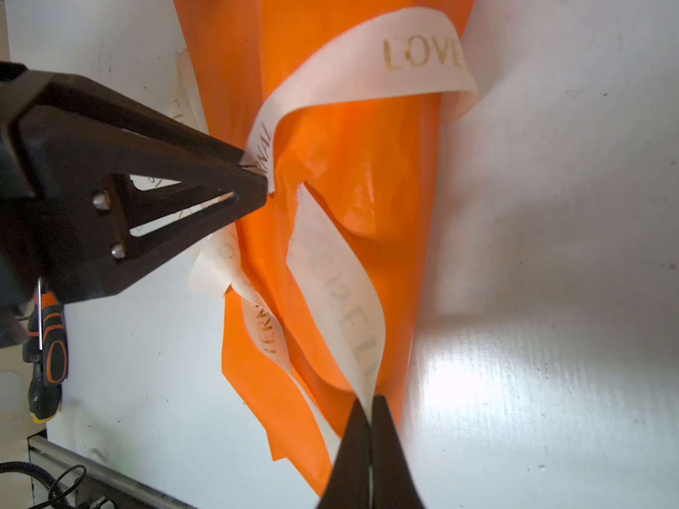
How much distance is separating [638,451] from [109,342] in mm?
476

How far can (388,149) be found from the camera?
10.5 centimetres

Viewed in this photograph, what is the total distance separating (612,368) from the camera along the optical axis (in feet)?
0.371

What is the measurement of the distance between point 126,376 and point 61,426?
0.231m

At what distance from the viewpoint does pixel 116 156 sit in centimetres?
11.3

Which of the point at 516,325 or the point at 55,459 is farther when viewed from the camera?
the point at 55,459

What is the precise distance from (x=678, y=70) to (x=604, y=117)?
0.026 meters

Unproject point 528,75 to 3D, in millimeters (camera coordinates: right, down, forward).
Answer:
(87, -77, 121)

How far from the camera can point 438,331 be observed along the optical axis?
0.504 ft

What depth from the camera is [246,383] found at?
0.203m

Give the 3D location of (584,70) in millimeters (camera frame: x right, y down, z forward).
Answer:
(105, -74, 110)

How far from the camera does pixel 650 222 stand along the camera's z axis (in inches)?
4.04

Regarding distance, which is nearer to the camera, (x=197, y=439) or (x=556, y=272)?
(x=556, y=272)

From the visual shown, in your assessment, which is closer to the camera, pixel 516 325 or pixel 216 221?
pixel 516 325

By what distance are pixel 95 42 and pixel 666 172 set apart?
1.696ft

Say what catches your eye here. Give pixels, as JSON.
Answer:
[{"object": "cream lettered ribbon", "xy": [336, 282]}]

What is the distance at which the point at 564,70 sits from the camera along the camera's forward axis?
0.374 ft

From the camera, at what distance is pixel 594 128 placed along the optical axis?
0.361 feet
